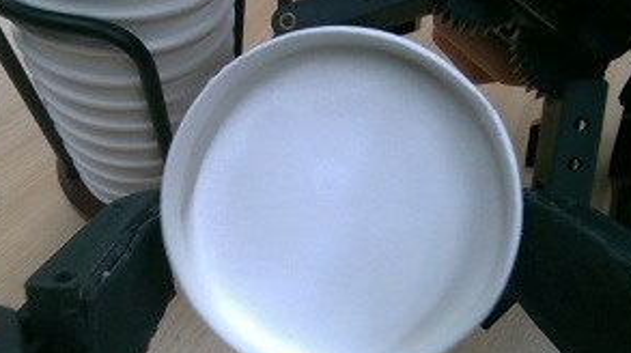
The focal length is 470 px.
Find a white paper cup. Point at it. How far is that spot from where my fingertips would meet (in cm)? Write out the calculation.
Where the fingertips would meet: pixel (330, 220), depth ~ 11.4 cm
White paper cup: pixel (343, 194), depth ~ 8.0 cm
Forward = object depth - fingertip depth = 8.0 - 11.4 = -3.4 cm
Right of the fingertips ~ -0.1 cm
Down from the fingertips ~ -0.7 cm
Distance = sqrt(forward**2 + right**2 + down**2) = sqrt((-3.4)**2 + (-0.1)**2 + (-0.7)**2) = 3.5 cm
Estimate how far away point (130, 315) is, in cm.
7.8
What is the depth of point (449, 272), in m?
0.079
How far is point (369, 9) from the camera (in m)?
0.127
